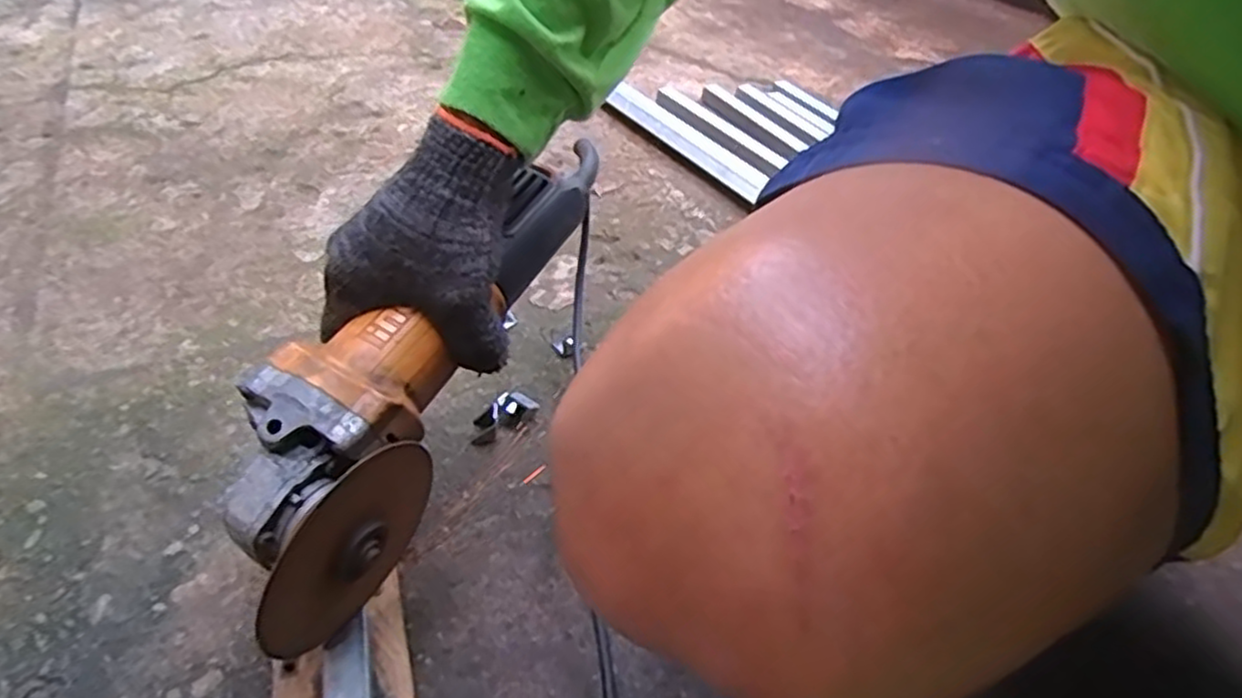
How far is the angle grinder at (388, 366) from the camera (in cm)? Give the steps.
Endpoints: (578, 140), (302, 654)
Real size: about 31.1 cm
Apparent size = sqrt((578 - 302)^2 + (654 - 140)^2) = 583 px
Focal length: about 730 px
Depth = focal length * real size / apparent size = 730 * 31.1 / 583 = 38.9 cm
